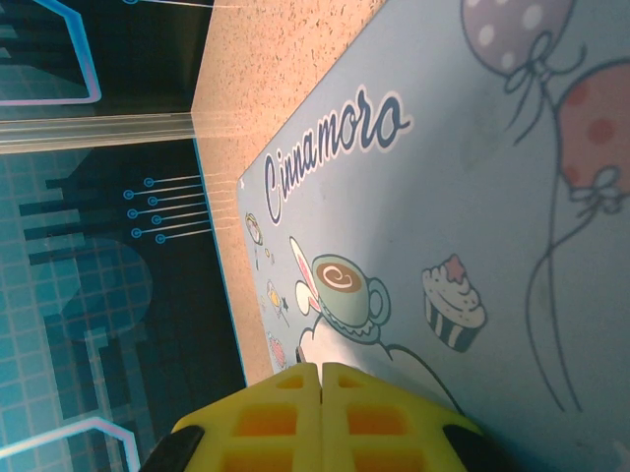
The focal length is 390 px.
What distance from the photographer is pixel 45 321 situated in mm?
640

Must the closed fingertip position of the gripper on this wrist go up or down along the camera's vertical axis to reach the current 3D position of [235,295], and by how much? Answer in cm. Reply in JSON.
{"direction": "down", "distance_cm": 5.4}

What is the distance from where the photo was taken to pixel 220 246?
657 mm

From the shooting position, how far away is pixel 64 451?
2.057ft

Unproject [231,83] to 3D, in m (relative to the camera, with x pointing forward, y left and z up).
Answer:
(0.425, 0.094, 0.174)

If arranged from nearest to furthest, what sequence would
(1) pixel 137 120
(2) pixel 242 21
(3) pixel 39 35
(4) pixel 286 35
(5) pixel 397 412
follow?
(5) pixel 397 412, (4) pixel 286 35, (2) pixel 242 21, (3) pixel 39 35, (1) pixel 137 120

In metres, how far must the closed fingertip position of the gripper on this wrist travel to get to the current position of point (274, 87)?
0.28

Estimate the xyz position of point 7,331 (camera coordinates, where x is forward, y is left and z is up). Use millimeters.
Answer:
(618, 501, -149)

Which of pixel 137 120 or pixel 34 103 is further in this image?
pixel 137 120

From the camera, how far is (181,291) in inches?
28.71

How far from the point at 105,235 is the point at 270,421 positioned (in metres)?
0.72

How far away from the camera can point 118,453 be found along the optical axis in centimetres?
65.6

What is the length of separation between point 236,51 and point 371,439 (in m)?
0.41

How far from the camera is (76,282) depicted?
0.66 m

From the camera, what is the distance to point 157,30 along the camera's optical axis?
19.40 inches

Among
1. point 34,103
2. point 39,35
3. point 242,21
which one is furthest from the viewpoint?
point 34,103

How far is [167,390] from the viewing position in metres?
0.70

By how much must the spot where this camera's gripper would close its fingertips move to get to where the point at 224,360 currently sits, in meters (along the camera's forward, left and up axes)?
(0.650, 0.178, -0.198)

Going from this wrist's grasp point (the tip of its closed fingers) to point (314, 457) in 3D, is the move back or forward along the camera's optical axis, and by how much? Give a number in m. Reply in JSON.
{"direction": "back", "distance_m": 0.037}

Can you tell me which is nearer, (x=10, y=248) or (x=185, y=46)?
(x=185, y=46)

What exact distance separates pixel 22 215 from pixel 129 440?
0.43 m

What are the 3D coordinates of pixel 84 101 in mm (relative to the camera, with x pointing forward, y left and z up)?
(622, 379, 226)

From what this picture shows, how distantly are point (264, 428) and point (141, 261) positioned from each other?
71.0 centimetres

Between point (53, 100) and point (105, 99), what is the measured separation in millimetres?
74

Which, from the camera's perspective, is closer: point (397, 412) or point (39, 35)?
point (397, 412)

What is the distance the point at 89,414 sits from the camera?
2.122 feet

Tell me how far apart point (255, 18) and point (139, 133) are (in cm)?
47.6
